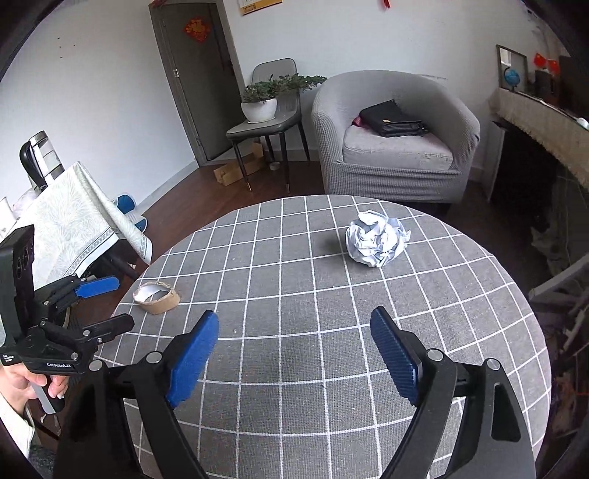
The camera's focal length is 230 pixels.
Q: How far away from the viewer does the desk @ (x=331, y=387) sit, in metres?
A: 0.138 metres
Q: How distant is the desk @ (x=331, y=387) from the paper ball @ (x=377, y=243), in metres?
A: 0.123 metres
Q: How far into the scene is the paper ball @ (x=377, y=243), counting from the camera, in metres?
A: 0.186 metres
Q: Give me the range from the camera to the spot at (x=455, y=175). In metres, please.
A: 0.737 metres
